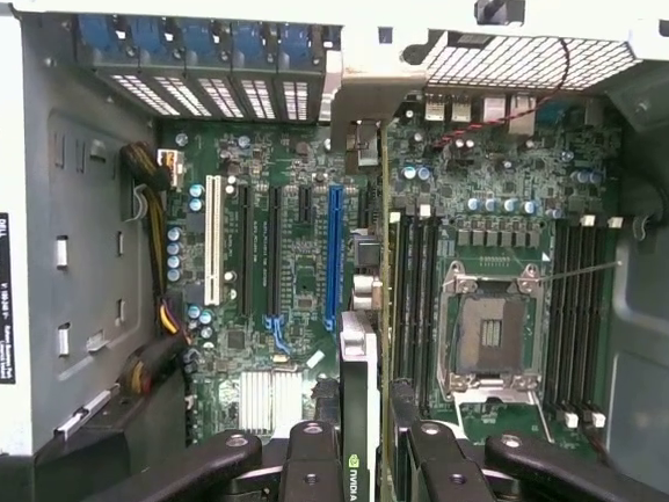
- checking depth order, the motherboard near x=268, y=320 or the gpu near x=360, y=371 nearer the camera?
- That's the gpu.
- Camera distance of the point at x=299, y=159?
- Approximately 12.4 inches.
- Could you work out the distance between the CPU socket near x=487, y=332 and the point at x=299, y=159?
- Roughly 7.2 inches in a straight line.
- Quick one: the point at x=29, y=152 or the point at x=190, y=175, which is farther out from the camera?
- The point at x=190, y=175 is deeper.
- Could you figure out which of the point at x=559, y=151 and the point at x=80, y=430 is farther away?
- Probably the point at x=559, y=151.
